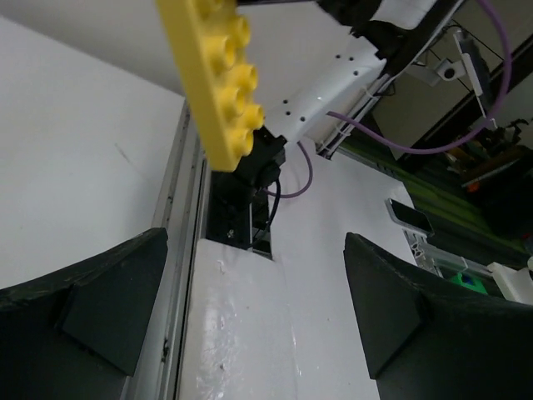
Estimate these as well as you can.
Operator: Do you know how far the fingertips are from the long yellow lego plate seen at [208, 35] in cm? Round it. Digits only.
Robot: 9
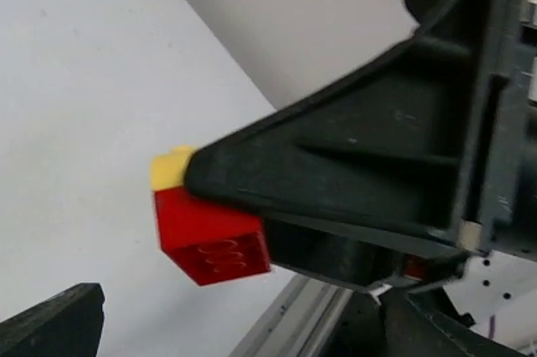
Operator: Do you know how far the fingertips are from the yellow brick seen at [169, 167] in cm? Round it. Digits only.
Robot: 5
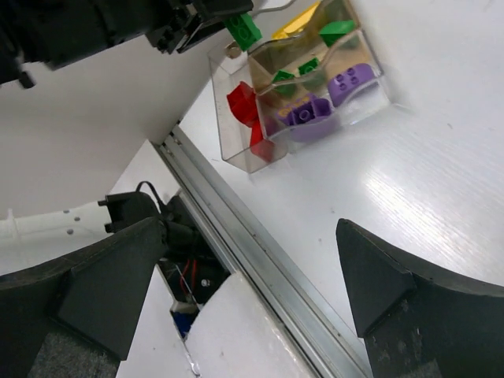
Operator: Do you know how far the fingertips are from the purple brick seen at [345, 82] in cm? Round it. Digits only.
Robot: 32
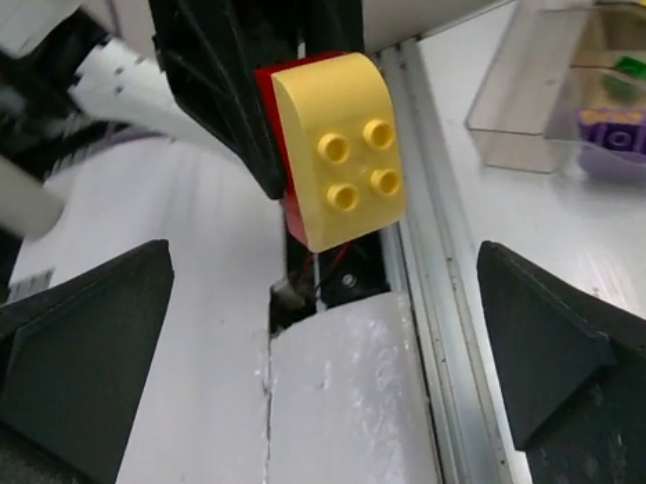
Operator: Do you know how far the fingertips are from the yellow brick seen at [336, 109] in cm? Round it. Digits only.
Robot: 5
